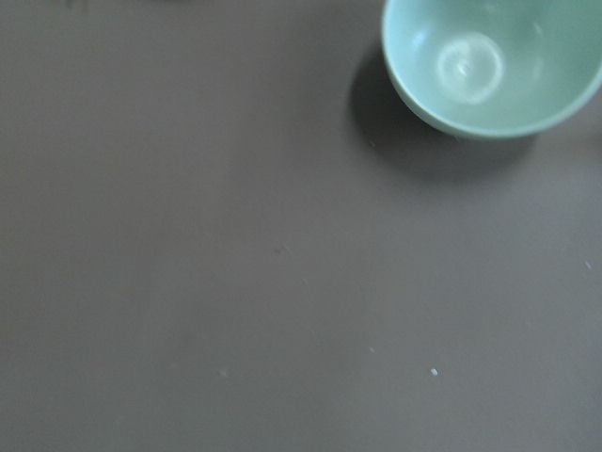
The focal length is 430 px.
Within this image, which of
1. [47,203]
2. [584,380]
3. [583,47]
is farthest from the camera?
[47,203]

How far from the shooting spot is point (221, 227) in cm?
31.7

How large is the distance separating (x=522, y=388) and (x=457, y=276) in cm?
8.4

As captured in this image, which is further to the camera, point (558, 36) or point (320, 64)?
point (320, 64)

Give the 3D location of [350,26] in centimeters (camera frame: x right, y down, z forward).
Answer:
(3.6, -14.9, 32.7)

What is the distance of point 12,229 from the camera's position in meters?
0.327

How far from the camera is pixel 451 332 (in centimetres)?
29.7

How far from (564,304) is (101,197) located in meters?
0.338

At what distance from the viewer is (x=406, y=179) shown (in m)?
0.311

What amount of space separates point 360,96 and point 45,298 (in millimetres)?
275

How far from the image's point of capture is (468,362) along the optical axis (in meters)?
0.294

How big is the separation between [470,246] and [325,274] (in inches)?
4.05

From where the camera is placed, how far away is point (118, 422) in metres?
0.306

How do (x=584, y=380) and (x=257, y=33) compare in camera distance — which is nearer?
(x=584, y=380)

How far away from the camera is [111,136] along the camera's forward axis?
1.085 feet

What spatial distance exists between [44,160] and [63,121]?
3.3cm

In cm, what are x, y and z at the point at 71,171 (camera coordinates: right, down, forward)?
(-17.5, -4.0, 32.9)

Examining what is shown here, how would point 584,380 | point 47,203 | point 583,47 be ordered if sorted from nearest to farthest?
point 583,47 → point 584,380 → point 47,203

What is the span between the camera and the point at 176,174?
324 millimetres

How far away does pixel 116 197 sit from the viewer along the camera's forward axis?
12.79 inches

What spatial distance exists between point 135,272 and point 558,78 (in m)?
0.312

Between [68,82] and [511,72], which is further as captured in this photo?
[68,82]

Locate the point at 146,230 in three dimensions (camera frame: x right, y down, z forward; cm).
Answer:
(-11.5, 0.4, 32.0)
